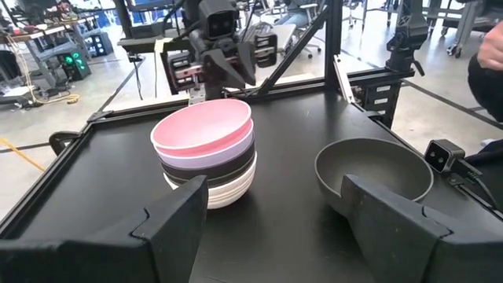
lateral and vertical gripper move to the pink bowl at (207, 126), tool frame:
0.09 meters left, 0.06 meters down.
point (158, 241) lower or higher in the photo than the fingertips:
Lower.
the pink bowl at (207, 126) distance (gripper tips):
0.34 meters.
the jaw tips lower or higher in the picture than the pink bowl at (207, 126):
Lower.
